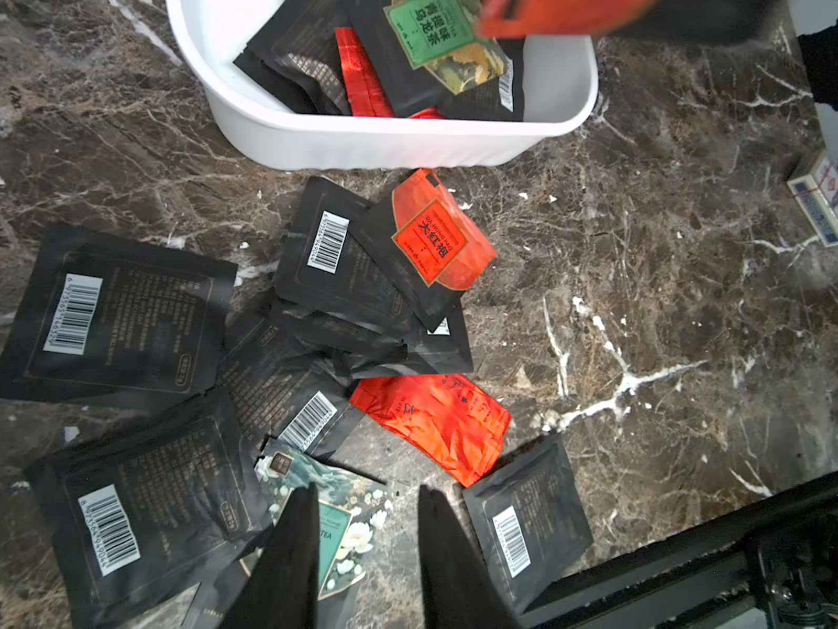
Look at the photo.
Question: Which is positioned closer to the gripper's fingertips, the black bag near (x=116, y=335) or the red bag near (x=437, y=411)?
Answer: The red bag

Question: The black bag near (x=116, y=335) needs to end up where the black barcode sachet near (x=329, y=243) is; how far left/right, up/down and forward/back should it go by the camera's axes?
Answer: 10.0 cm right, 4.7 cm up, 3.1 cm forward

